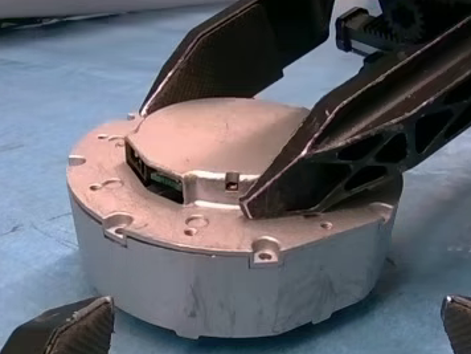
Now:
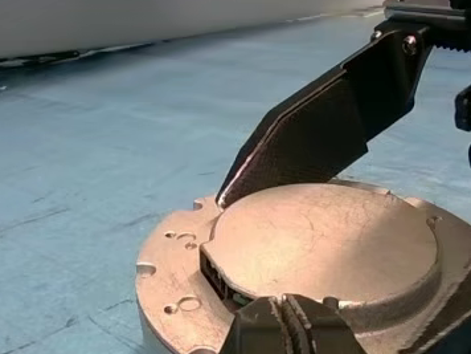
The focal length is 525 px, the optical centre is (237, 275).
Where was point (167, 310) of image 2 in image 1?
[92, 188]
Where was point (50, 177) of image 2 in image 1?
[6, 120]
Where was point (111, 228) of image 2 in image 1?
[60, 160]
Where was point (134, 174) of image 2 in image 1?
[86, 119]
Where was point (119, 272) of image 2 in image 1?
[64, 192]
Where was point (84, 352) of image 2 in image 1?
[25, 248]
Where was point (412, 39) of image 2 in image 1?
out of view
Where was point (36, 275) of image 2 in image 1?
out of view
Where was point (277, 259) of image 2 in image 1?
[186, 144]
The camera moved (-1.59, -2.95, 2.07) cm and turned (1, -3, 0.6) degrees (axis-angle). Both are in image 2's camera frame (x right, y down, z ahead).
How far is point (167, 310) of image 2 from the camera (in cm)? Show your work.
Same point in image 1: (92, 188)
Lens distortion: small
With the camera's turn undone = (92, 188) rotated by (-1, 3, -0.6) degrees = (121, 200)
Parallax in y = 200 - 310 = -110 px
Pixels from centre = 200 - 275 = -75 px
Depth = (focal length · move down - pixels from centre · move ahead) / parallax = (525 · (-2.95) - (-75) · 2.07) / (-110) = (-1548.75 - (-155.25)) / (-110) = -1393.5 / (-110) = 12.7 cm
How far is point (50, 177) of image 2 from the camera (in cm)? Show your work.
Same point in image 1: (6, 120)
Lens distortion: small
With the camera's turn undone = (6, 120) rotated by (-1, 3, -0.6) degrees = (38, 135)
Parallax in y = 135 - 177 = -42 px
Pixels from centre = 135 - 275 = -140 px
Depth = (focal length · move down - pixels from centre · move ahead) / parallax = (525 · (-2.95) - (-140) · 2.07) / (-42) = (-1548.75 - (-289.8)) / (-42) = -1258.95 / (-42) = 30.0 cm
